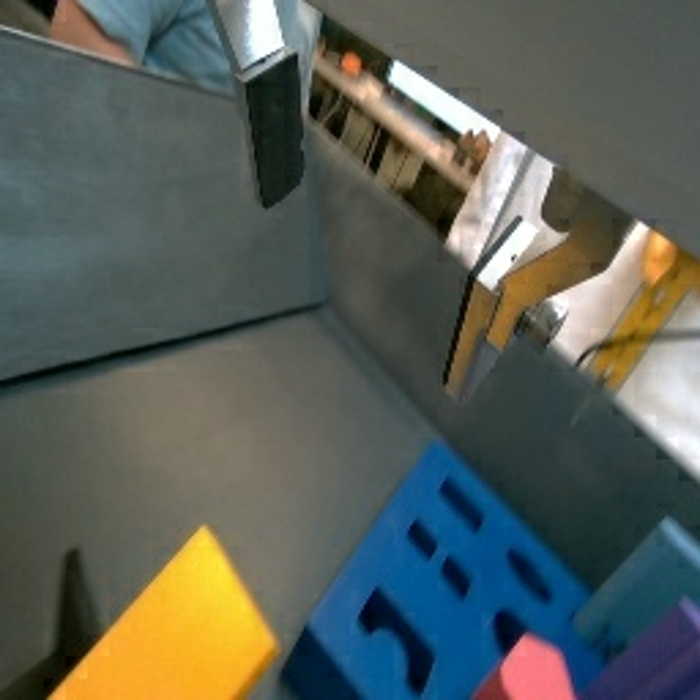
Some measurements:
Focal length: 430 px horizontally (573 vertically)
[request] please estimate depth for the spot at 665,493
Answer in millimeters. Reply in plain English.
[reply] The range from the camera to the spot at 665,493 is 428 millimeters.
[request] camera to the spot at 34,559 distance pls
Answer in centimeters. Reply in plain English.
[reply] The spot at 34,559 appears at a camera distance of 25.8 centimeters.
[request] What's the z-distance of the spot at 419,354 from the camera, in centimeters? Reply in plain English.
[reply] Relative to the camera, the spot at 419,354 sits at a depth of 55.7 centimeters.
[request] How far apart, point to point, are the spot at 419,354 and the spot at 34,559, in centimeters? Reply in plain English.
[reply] Straight-line distance, the spot at 419,354 to the spot at 34,559: 42.6 centimeters.
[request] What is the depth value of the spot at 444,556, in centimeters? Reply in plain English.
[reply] The distance from the camera to the spot at 444,556 is 33.9 centimeters.
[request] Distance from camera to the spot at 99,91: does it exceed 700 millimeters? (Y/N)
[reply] N
